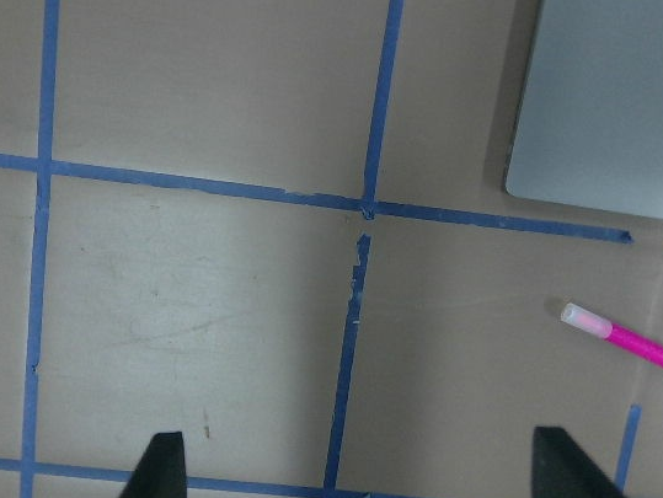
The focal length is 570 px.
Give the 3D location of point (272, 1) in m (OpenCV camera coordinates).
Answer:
(-0.042, -0.176, 0.400)

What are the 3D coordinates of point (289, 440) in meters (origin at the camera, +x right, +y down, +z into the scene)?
(-0.034, 0.154, 0.462)

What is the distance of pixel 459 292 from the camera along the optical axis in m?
0.449

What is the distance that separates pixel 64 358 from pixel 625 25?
1.590ft

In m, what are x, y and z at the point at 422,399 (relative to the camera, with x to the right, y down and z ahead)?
(0.073, 0.120, 0.463)

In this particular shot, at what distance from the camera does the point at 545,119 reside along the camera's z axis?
421 mm

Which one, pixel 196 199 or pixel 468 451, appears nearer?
pixel 196 199

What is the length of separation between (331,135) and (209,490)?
11.80 inches

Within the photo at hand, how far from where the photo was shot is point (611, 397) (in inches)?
18.66

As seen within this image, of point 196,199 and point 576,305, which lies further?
point 576,305

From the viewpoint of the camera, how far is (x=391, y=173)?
42.9 centimetres

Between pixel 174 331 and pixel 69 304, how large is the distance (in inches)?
3.20

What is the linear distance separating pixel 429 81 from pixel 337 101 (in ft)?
0.227

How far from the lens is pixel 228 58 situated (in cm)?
40.5

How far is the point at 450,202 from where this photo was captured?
17.16 inches

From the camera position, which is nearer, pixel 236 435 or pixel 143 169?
pixel 143 169

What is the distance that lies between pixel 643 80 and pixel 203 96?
0.321 metres

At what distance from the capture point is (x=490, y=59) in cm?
41.9

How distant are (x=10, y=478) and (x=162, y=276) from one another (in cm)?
20.9

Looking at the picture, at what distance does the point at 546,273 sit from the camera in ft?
1.479

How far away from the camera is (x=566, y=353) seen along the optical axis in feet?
1.523
